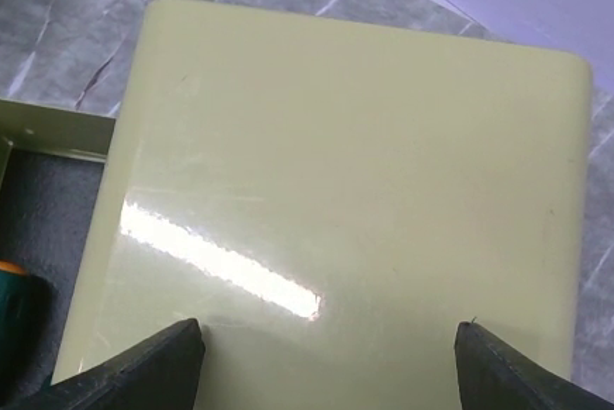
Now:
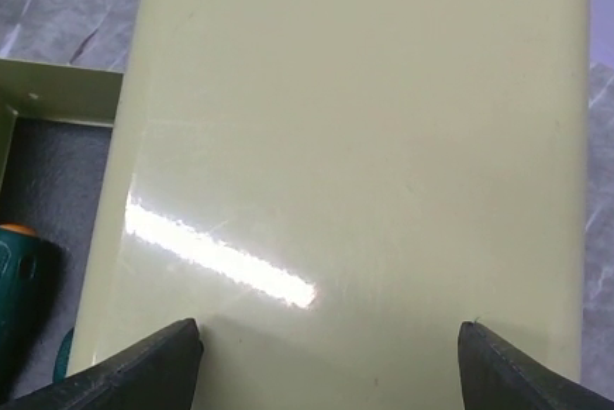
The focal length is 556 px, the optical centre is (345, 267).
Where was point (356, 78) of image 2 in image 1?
[386, 150]
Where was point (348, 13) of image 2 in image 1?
[378, 83]
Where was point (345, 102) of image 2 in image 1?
[375, 175]
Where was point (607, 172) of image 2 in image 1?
out of view
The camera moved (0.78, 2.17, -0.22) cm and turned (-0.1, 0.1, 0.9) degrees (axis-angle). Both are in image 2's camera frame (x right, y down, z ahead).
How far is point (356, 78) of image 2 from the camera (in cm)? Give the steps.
In image 1: (386, 150)
Lens distortion: small
Corrected for the turn = (386, 150) rotated by (0.1, -0.1, -0.9) degrees = (383, 148)
Disparity in y = 148 - 78 = 70 px
Pixels from centre = 148 - 267 = -119 px
Depth = (focal length * move down - pixels from centre * move ahead) / disparity = (556 * 2.17 - (-119) * (-0.22)) / 70 = (1206.52 - 26.18) / 70 = 1180.34 / 70 = 16.9 cm
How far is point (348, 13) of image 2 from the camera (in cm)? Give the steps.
In image 1: (378, 83)
Lens distortion: small
Corrected for the turn = (378, 83) rotated by (0.1, -0.1, -0.9) degrees = (374, 81)
Disparity in y = 81 - 13 = 68 px
Pixels from centre = 81 - 267 = -186 px
Depth = (focal length * move down - pixels from centre * move ahead) / disparity = (556 * 2.17 - (-186) * (-0.22)) / 68 = (1206.52 - 40.92) / 68 = 1165.6 / 68 = 17.1 cm
